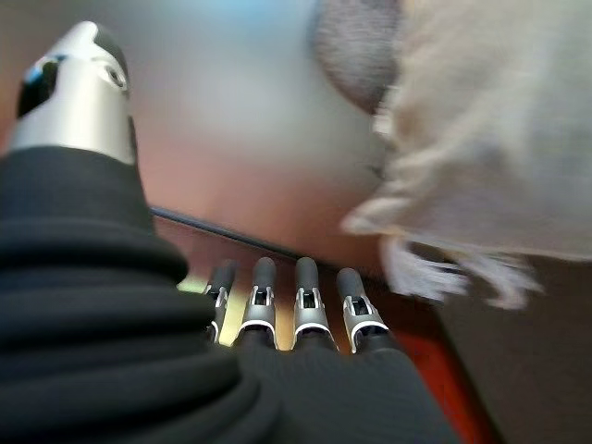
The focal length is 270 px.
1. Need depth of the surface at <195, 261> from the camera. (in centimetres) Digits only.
79.5
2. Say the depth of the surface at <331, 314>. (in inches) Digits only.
32.1
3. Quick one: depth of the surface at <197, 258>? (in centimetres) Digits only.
80.4
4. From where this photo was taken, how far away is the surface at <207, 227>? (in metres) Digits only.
0.919
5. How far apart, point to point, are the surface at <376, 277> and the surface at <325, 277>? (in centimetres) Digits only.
21.1
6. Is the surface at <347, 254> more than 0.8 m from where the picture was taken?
yes
